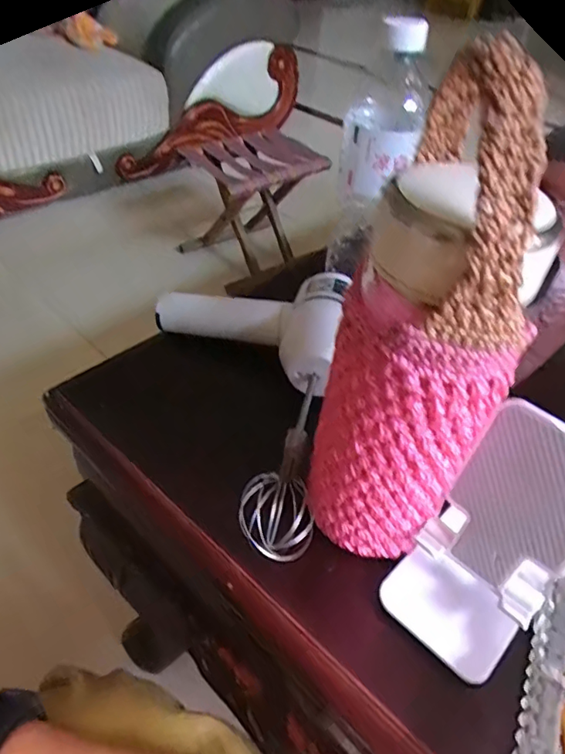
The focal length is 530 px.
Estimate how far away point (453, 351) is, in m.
0.209
